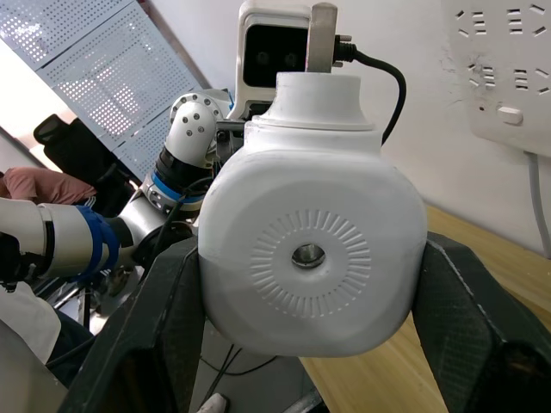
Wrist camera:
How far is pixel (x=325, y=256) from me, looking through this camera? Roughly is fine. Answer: 83 mm
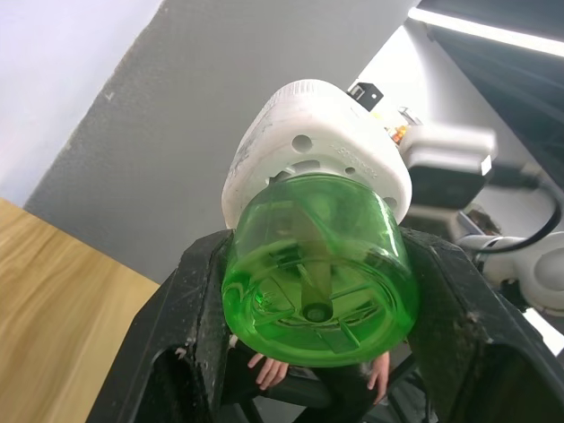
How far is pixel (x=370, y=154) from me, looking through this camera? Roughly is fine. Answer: 100 mm
